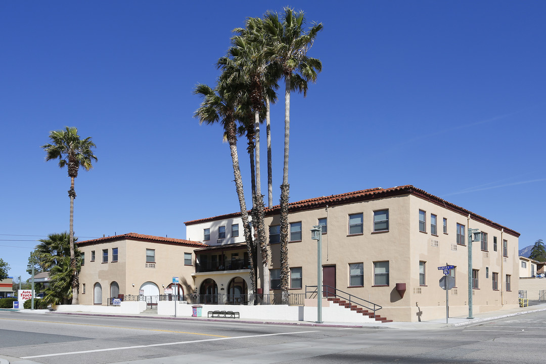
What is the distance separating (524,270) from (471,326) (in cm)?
5402

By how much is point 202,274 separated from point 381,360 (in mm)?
35254

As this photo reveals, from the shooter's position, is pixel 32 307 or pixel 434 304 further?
pixel 32 307

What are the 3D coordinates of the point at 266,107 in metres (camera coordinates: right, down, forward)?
(-0.47, -5.55, 38.28)

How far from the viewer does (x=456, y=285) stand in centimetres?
3384

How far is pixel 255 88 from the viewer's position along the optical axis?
34844 millimetres

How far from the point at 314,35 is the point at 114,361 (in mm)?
25815

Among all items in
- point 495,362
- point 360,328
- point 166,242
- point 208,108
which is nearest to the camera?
point 495,362

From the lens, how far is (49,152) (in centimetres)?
5084

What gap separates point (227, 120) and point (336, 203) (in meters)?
10.2

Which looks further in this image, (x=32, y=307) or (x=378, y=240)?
(x=32, y=307)

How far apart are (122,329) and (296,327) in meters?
8.19

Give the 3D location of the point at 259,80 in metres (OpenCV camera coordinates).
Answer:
(-0.94, -6.89, 34.78)

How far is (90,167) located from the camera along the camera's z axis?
51.4 meters

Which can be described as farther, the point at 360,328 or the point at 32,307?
the point at 32,307

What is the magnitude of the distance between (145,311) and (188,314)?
633 centimetres

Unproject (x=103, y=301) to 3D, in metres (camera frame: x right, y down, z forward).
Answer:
(-15.39, 10.85, 46.62)

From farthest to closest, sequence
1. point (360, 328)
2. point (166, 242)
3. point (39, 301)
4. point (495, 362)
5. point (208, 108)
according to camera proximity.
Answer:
point (39, 301), point (166, 242), point (208, 108), point (360, 328), point (495, 362)

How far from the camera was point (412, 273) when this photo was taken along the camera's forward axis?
28.9 metres

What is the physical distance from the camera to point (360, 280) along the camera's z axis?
31.2 meters

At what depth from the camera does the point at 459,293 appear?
34219 mm

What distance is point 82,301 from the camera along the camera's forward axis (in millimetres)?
49656

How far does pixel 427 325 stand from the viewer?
2527 cm
